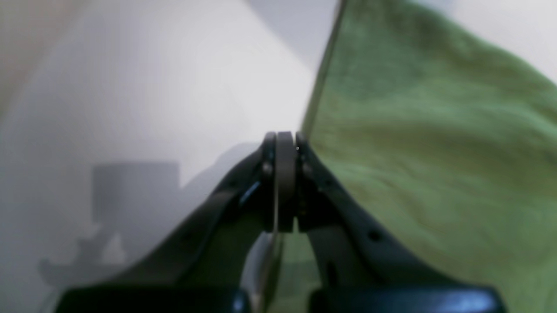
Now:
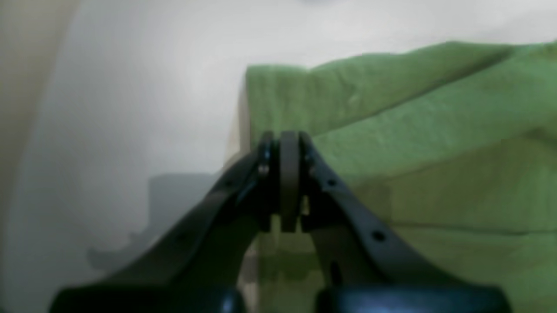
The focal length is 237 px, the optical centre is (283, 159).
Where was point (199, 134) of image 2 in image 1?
[161, 215]
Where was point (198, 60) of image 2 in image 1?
[182, 131]
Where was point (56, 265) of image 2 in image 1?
out of view
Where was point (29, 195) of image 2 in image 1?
out of view
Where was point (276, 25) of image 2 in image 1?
[280, 114]
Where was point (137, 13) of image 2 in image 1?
[122, 60]
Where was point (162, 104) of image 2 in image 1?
[124, 170]
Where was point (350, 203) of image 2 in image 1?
on the gripper
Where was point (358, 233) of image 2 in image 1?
on the gripper
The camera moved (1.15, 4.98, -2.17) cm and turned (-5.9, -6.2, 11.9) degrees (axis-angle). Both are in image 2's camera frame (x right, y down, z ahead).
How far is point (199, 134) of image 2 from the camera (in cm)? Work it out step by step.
In image 1: (161, 215)
Lens distortion: small
Corrected for the turn = (161, 215) rotated by (5.9, 6.2, -11.9) degrees = (205, 208)
Disparity in y = 208 - 134 = 74 px
Pixels from centre = 208 - 159 = 49 px
Depth = (focal length * move down - pixels from centre * move ahead) / disparity = (237 * 4.98 - 49 * (-2.17)) / 74 = (1180.26 - (-106.33)) / 74 = 1286.59 / 74 = 17.4 cm
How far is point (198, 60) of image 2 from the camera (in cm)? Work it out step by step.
In image 1: (182, 131)
Lens distortion: small
Corrected for the turn = (182, 131) rotated by (5.9, 6.2, -11.9) degrees = (204, 126)
Disparity in y = 126 - 60 = 66 px
Pixels from centre = 126 - 159 = -33 px
Depth = (focal length * move down - pixels from centre * move ahead) / disparity = (237 * 4.98 - (-33) * (-2.17)) / 66 = (1180.26 - 71.61) / 66 = 1108.65 / 66 = 16.8 cm
